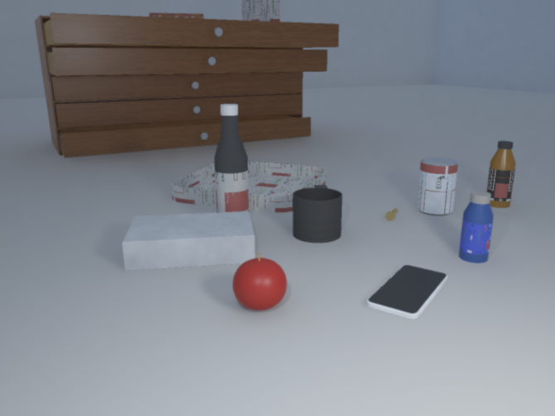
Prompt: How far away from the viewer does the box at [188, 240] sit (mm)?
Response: Depth: 762 mm.

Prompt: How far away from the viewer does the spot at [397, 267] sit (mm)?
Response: Depth: 763 mm.

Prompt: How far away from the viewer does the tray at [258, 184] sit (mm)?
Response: Depth: 1245 mm.

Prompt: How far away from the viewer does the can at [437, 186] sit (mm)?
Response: Depth: 984 mm.

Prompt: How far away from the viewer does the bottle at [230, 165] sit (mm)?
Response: Depth: 871 mm.

